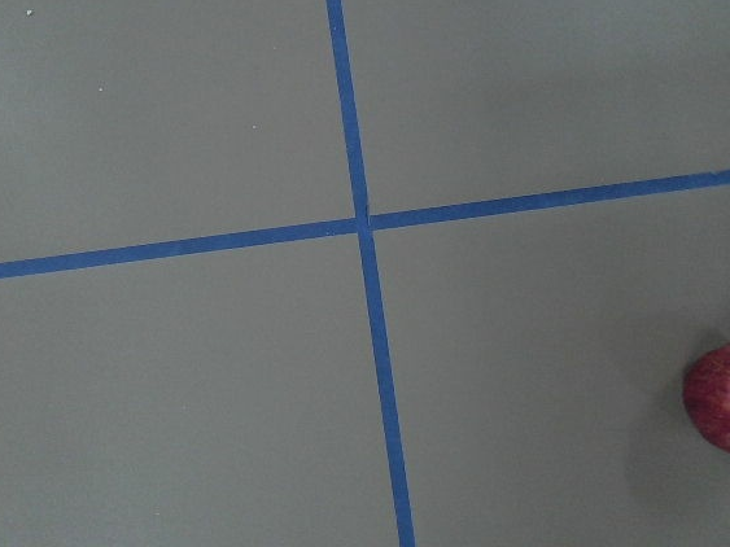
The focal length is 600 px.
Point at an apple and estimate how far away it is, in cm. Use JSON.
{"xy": [712, 399], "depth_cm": 37.4}
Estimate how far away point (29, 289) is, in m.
0.39
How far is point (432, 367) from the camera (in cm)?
39.3
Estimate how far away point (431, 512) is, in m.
0.39
